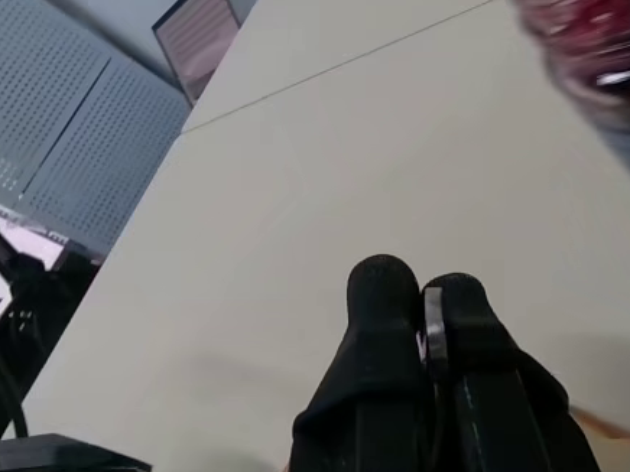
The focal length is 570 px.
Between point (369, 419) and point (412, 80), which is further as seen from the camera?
point (412, 80)

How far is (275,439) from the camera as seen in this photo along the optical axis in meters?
0.23

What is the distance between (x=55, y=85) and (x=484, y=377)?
4.844ft

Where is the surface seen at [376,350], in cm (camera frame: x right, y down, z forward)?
(0.8, 1.4, 7.1)

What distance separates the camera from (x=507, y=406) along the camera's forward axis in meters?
0.06

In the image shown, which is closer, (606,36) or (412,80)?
(606,36)

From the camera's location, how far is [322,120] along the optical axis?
1.212 feet

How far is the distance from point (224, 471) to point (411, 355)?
209 millimetres

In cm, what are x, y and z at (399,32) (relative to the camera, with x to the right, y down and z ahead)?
(5.2, -12.3, 34.7)

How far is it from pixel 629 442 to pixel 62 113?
1446 mm

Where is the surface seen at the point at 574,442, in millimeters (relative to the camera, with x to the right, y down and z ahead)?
(30, 24, 63)

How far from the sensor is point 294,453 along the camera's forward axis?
0.07 meters

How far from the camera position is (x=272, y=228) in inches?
13.50

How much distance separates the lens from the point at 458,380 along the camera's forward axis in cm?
6.9

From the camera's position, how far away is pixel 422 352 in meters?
0.08

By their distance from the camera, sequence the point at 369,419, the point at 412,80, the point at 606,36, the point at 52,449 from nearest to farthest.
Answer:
the point at 369,419
the point at 606,36
the point at 52,449
the point at 412,80

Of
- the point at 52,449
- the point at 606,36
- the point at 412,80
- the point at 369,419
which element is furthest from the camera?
the point at 412,80

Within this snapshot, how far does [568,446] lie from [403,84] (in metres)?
0.27

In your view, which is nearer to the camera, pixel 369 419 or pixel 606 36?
pixel 369 419

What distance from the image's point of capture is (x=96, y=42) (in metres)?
1.41

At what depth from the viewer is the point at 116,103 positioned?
143.2 centimetres

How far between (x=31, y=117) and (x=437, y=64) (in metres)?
1.27

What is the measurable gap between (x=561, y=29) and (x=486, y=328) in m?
0.06
